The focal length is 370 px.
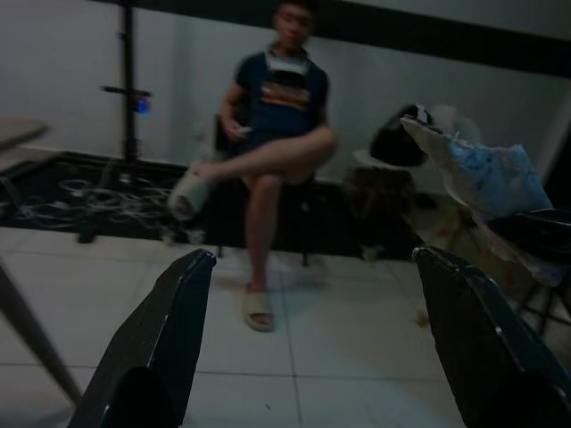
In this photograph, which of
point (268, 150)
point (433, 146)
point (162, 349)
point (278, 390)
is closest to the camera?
point (162, 349)

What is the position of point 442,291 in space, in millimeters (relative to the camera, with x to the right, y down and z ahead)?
(39, 20, 93)

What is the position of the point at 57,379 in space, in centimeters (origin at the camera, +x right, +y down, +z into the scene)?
(-53.5, 38.7, 82.9)

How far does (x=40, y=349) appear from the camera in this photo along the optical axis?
0.770m

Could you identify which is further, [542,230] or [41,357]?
[41,357]

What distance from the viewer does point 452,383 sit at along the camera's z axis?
0.278 feet

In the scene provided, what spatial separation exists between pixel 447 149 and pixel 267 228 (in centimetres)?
107.5

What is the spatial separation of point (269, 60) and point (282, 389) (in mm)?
1219

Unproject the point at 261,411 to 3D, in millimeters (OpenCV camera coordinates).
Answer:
(-75, 530, 958)

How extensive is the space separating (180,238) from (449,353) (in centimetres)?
163.1

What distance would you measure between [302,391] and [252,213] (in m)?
0.564

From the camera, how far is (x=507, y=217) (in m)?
0.203

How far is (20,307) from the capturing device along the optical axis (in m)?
0.712

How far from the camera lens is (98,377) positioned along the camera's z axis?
65mm

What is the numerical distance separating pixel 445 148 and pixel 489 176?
0.032 meters

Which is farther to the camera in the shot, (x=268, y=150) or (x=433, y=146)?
(x=268, y=150)

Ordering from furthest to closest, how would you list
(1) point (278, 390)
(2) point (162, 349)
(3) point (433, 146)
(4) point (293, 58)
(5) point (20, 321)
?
1. (4) point (293, 58)
2. (1) point (278, 390)
3. (5) point (20, 321)
4. (3) point (433, 146)
5. (2) point (162, 349)

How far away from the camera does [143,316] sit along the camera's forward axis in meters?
0.076

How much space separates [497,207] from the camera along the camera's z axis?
0.663 ft

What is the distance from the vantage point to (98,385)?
62 mm

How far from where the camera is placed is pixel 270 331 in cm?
123.3

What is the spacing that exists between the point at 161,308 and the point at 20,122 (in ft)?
2.494

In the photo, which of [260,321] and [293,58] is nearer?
[260,321]
